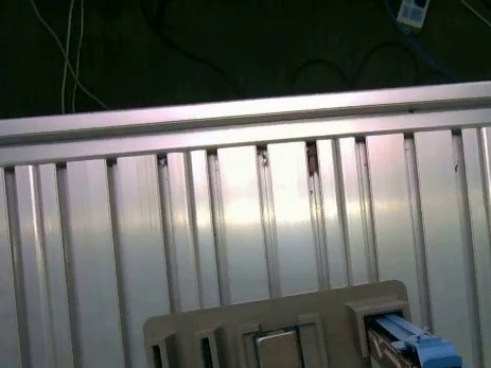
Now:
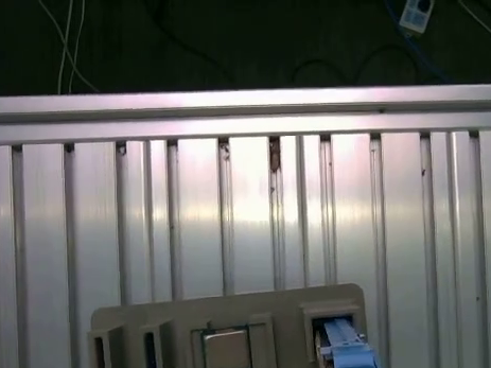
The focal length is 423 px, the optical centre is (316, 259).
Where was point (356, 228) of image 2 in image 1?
[395, 226]
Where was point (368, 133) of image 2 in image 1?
[401, 132]
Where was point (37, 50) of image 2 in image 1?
[39, 65]
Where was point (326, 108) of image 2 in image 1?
[359, 111]
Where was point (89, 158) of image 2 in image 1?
[132, 171]
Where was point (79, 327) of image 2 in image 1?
[130, 336]
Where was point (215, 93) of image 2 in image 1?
[251, 102]
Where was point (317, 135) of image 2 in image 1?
[352, 137]
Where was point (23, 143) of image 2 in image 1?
[67, 160]
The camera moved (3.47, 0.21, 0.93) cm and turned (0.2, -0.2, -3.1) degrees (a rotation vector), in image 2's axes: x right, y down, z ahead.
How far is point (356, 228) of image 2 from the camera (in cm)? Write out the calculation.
In image 1: (395, 226)
Lens distortion: small
Corrected for the turn = (395, 226) rotated by (-0.2, 0.2, 3.1) degrees = (398, 232)
Disparity in x = 398 − 356 = 42 px
Pixels from centre = 398 − 316 = 82 px
Depth = (focal length × move right − pixels from centre × move ahead) / disparity = (423 × 3.47 − 82 × 0.93) / 42 = (1467.81 − 76.26) / 42 = 1391.55 / 42 = 33.1 cm
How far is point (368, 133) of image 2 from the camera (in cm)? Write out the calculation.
In image 1: (401, 132)
Lens distortion: small
Corrected for the turn = (401, 132) rotated by (-0.2, 0.2, 3.1) degrees = (409, 138)
Disparity in x = 409 − 368 = 41 px
Pixels from centre = 409 − 316 = 93 px
Depth = (focal length × move right − pixels from centre × move ahead) / disparity = (423 × 3.47 − 93 × 0.93) / 41 = (1467.81 − 86.49) / 41 = 1381.32 / 41 = 33.7 cm
